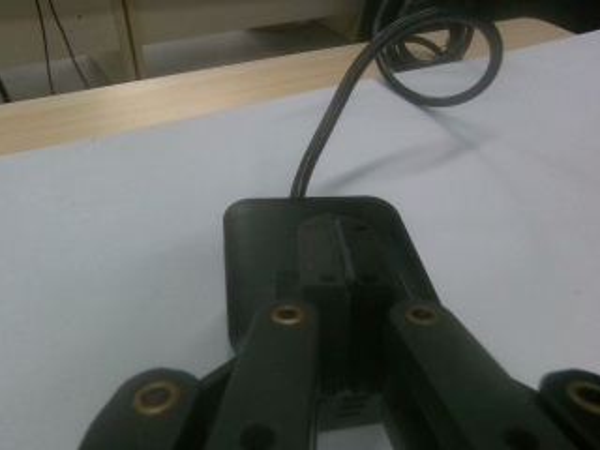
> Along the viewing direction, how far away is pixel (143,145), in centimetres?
24.1
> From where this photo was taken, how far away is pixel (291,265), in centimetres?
9.6
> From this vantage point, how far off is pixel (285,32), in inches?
72.0
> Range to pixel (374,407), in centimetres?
10.8
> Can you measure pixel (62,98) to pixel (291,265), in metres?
0.294
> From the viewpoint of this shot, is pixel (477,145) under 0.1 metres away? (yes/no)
No
